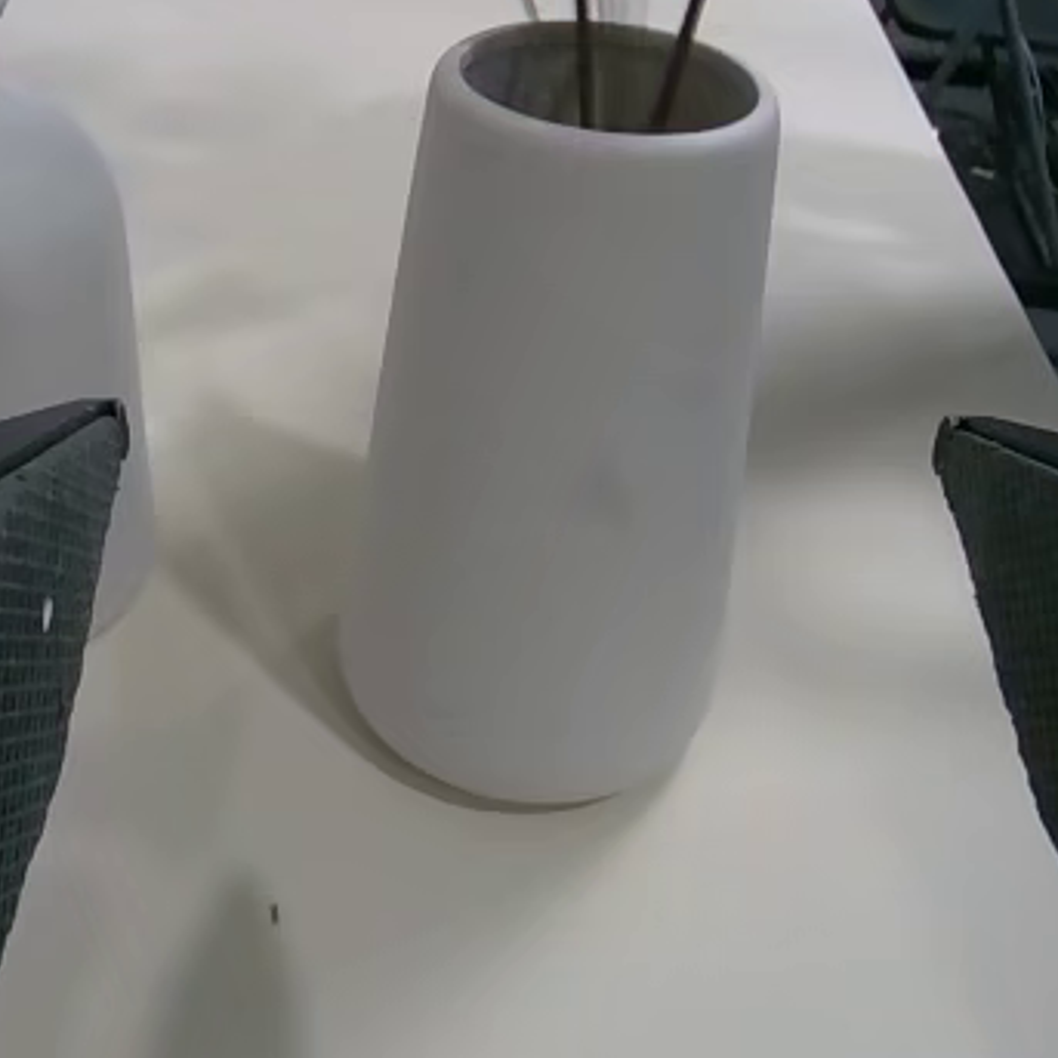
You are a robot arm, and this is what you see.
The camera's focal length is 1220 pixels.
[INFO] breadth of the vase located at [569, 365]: 65 millimeters
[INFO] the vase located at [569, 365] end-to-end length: 144 millimeters
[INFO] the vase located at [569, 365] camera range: 193 millimeters
